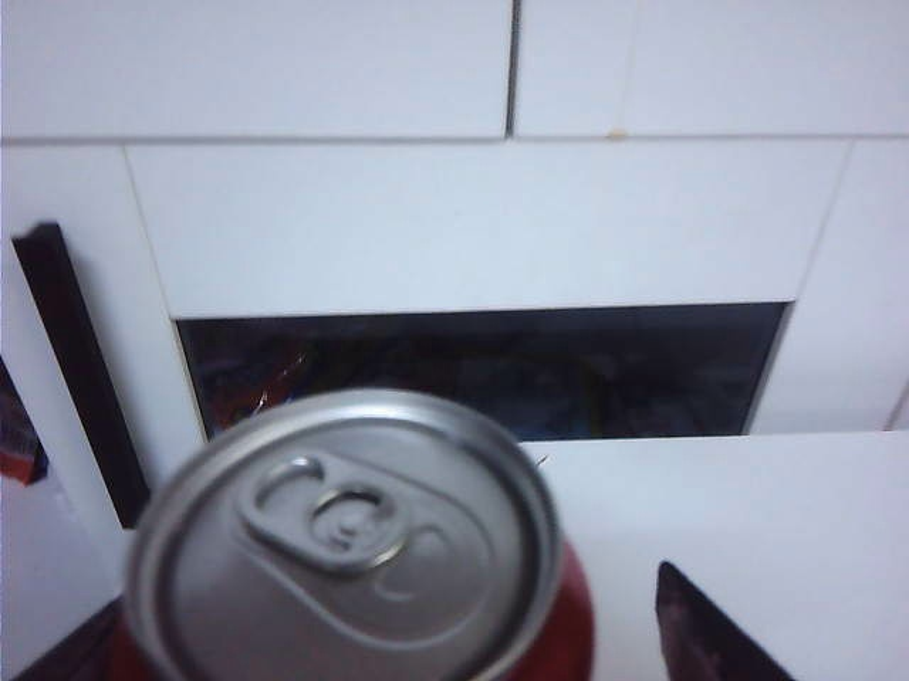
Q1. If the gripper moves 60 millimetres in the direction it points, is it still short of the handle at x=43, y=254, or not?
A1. yes

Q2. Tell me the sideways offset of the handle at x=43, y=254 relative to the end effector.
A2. left by 137 millimetres

